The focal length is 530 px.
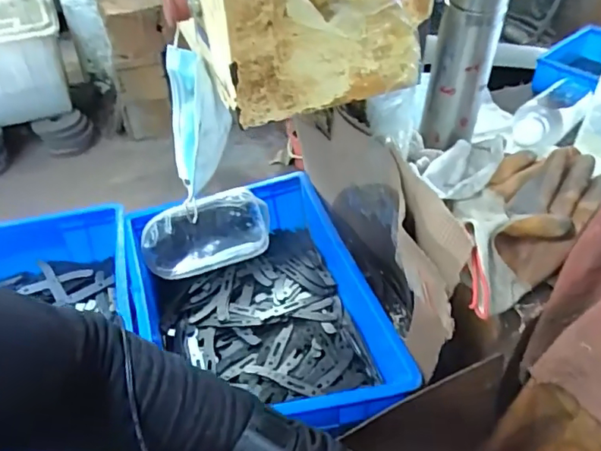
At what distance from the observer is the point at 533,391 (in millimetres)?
475

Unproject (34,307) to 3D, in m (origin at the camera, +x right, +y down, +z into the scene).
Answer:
(-0.158, 0.049, 0.316)

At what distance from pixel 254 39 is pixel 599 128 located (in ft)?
1.518

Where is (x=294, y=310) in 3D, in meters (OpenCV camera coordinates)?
(-0.009, 0.121, 0.762)

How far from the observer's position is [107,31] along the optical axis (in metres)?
2.076

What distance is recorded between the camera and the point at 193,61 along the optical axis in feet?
1.794

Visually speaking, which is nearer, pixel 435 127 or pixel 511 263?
pixel 511 263

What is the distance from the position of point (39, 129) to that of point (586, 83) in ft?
6.651

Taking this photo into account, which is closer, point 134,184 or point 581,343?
point 581,343

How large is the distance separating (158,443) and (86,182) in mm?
1925

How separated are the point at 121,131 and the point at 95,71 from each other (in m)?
0.345

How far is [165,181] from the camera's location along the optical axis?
6.381ft

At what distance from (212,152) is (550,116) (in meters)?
0.414

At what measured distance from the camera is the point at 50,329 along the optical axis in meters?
0.317

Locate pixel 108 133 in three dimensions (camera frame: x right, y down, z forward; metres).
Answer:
(-0.780, -0.374, 2.160)

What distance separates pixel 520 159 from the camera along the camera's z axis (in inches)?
22.86

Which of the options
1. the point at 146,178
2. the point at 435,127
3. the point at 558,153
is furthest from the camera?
the point at 146,178

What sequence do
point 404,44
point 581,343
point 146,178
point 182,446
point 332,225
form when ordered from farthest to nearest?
point 146,178
point 332,225
point 404,44
point 581,343
point 182,446

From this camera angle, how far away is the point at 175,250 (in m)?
0.820

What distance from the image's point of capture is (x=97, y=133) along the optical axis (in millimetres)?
2236

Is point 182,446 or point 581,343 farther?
point 581,343

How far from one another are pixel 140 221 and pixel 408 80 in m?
0.476

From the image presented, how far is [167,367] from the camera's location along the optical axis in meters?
0.347
